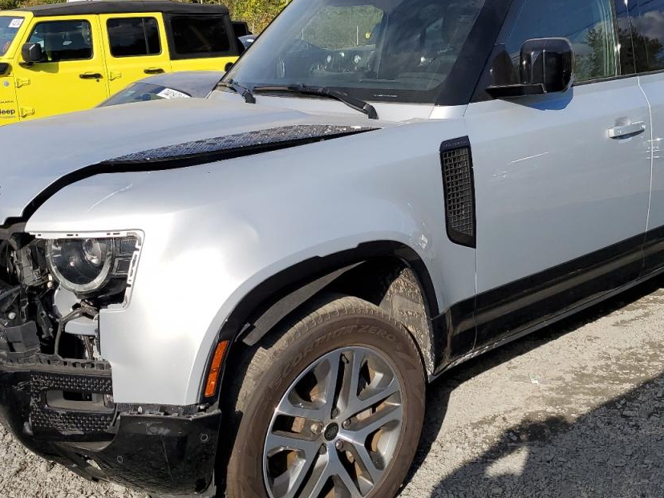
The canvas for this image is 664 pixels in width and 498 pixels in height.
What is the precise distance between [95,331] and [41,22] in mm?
7888

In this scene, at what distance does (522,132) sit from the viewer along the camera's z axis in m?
2.94

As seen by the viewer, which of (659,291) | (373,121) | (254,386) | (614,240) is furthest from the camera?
(659,291)

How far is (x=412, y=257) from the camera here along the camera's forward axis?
2.62m

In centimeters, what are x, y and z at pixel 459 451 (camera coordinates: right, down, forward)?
(54, 85, 321)

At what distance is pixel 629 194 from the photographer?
11.2ft

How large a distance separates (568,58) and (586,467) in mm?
1639

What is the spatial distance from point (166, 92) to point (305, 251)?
4.99 m

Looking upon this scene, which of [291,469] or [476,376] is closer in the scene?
[291,469]

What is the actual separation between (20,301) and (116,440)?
0.54 m

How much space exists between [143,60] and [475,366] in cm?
708

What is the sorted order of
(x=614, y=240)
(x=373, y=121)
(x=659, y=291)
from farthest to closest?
1. (x=659, y=291)
2. (x=614, y=240)
3. (x=373, y=121)

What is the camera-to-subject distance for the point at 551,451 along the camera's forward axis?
318cm

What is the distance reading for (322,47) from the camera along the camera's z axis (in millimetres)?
3594

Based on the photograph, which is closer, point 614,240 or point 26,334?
point 26,334

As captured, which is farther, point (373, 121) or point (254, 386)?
point (373, 121)

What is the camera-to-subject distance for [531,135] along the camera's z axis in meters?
2.96

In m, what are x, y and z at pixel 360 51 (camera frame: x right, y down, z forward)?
(0.13, -0.90, 3.41)

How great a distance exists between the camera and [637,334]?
14.0ft

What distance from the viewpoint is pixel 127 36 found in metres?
9.50

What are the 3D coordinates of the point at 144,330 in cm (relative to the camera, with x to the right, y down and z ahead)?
(-52, 22, 216)

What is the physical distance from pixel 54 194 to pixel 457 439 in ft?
6.40

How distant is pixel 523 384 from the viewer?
12.3 feet
